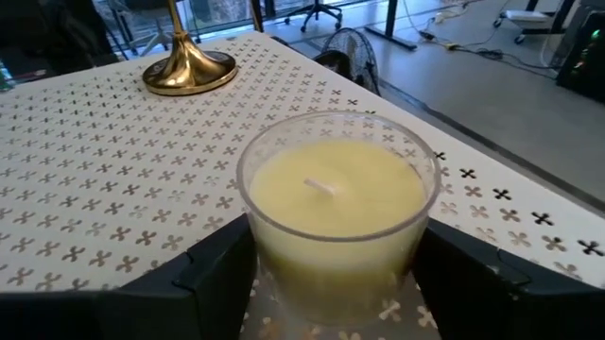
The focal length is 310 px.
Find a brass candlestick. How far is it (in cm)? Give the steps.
Position in the image: (192, 72)
Endpoints: (149, 90), (195, 44)
Size in pixels = sqrt((195 - 149)**2 + (90 - 44)**2) = 65 px
Real size ~ 4.5 cm
Depth = focal length * real size / size in pixels = 310 * 4.5 / 65 = 21.5 cm
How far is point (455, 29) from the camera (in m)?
3.233
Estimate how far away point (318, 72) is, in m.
0.220
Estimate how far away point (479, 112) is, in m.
2.036
